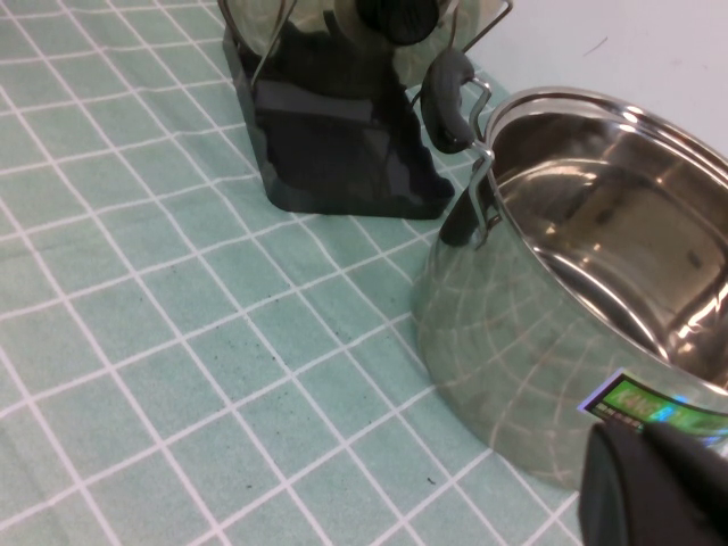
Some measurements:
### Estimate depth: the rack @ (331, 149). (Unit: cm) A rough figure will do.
about 51 cm

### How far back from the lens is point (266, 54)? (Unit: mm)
about 519 mm

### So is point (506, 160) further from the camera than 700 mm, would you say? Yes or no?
no

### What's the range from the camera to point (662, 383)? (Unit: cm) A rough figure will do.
about 31 cm

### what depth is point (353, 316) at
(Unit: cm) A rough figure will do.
about 42 cm

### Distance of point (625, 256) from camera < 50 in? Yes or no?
yes

